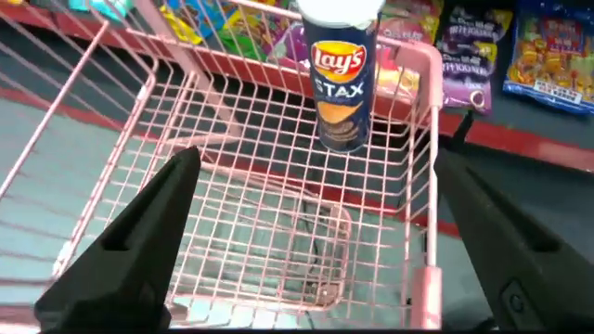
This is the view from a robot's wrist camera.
**Question:** Which has the larger distance to the camera, the can at (x=342, y=79) or the surface at (x=6, y=231)? Reply in plain English.
**Answer:** Of the two, the can at (x=342, y=79) and the surface at (x=6, y=231), the farther is the surface at (x=6, y=231).

**Question:** The surface at (x=8, y=153) is how far from the camera? (in inches) Reply in plain English.
**Answer:** The range from the camera to the surface at (x=8, y=153) is 41.4 inches.

**Question:** Relative to the camera, is the surface at (x=471, y=184) nearer than the surface at (x=19, y=76)?
**Answer:** yes

**Question:** Checking: how far is the surface at (x=496, y=306) from my camera right now? (in inches) Reply in plain English.
**Answer:** From the lens, the surface at (x=496, y=306) is about 3.5 inches away.

**Question:** how far away is the surface at (x=496, y=220) from the camera in this shot
(in inches) Reply in plain English.
**Answer:** The distance from the camera to the surface at (x=496, y=220) comes out to 3.4 inches.

**Question:** Give me the range from the camera to the surface at (x=340, y=75). (in inches) Reply in plain English.
**Answer:** The z-distance from the camera to the surface at (x=340, y=75) is 10.6 inches.

**Question:** What is the direct line distance between the can at (x=342, y=79) and the surface at (x=19, y=76)? (in inches) Reply in plain English.
**Answer:** The real-world distance between the can at (x=342, y=79) and the surface at (x=19, y=76) is approximately 50.9 inches.

**Question:** What's the as-the-crow-flies distance from the surface at (x=340, y=75) to the surface at (x=496, y=306)? (in inches) Reply in plain English.
**Answer:** Going straight from the surface at (x=340, y=75) to the surface at (x=496, y=306) covers 8.8 inches.

